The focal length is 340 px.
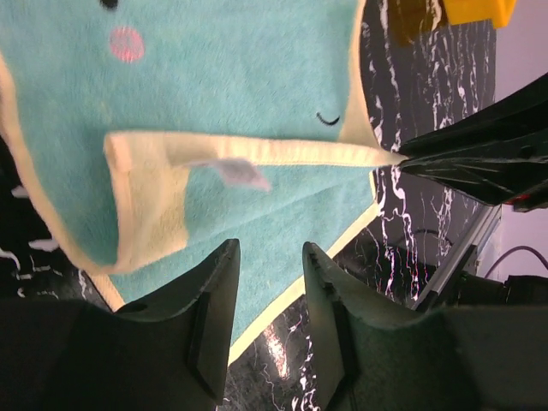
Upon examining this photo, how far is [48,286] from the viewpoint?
146mm

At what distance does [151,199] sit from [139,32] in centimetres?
8.0

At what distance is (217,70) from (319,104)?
0.288 ft

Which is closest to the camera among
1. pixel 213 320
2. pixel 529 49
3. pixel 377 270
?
pixel 213 320

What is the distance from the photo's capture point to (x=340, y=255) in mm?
309

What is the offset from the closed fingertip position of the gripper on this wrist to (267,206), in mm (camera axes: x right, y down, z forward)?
(-3, -21, 67)

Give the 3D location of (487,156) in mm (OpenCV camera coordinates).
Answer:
(140, -35, 218)

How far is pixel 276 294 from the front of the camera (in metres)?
0.25

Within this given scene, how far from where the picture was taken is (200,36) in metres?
0.18

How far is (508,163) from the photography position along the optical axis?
0.720ft

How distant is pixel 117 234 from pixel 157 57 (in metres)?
0.09

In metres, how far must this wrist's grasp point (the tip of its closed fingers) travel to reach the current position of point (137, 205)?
0.07

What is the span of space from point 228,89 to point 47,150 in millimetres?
97

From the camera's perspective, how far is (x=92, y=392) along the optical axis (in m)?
0.04

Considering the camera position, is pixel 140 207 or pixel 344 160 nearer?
pixel 140 207

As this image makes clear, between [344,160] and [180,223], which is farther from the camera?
[344,160]

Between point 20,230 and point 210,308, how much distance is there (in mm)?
102

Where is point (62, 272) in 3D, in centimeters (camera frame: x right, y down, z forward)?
(-9.6, 2.9, 14.9)

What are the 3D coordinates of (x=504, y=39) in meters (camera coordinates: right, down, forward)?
(0.409, -0.301, 0.589)

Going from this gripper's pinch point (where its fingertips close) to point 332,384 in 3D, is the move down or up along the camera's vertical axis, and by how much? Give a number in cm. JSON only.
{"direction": "down", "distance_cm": 2.4}

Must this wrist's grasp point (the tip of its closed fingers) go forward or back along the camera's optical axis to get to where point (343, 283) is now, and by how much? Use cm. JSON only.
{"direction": "back", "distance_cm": 5.3}

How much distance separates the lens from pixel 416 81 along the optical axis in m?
0.37

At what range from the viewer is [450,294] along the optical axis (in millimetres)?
526

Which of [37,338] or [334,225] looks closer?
[37,338]

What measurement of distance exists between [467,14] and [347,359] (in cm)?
46.0

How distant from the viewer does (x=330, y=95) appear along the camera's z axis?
0.25 meters

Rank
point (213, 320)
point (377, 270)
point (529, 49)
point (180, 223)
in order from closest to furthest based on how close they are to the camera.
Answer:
point (213, 320) → point (180, 223) → point (377, 270) → point (529, 49)
